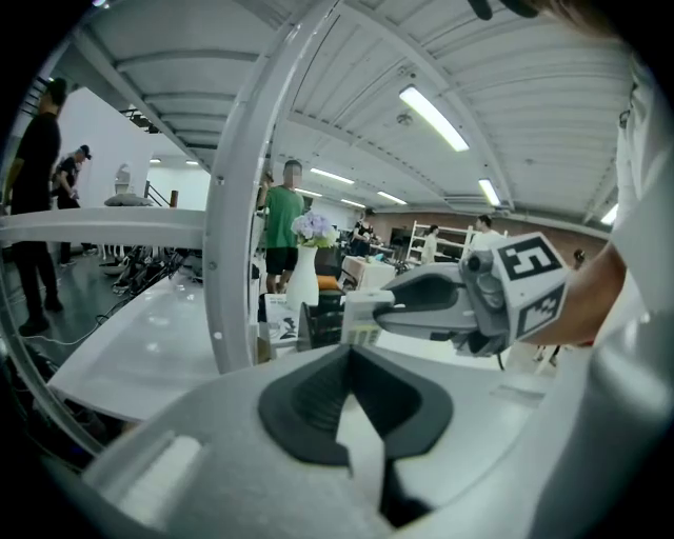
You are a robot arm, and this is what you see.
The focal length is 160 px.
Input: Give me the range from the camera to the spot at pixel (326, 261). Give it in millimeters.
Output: 1689 mm
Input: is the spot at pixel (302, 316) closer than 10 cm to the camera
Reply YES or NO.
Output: NO
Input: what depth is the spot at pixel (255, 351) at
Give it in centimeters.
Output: 39.4 cm
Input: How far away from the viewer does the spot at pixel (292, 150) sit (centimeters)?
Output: 319.5 cm
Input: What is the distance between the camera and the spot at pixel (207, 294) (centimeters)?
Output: 9.2 cm
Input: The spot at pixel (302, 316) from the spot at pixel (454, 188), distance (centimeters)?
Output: 486.6 cm
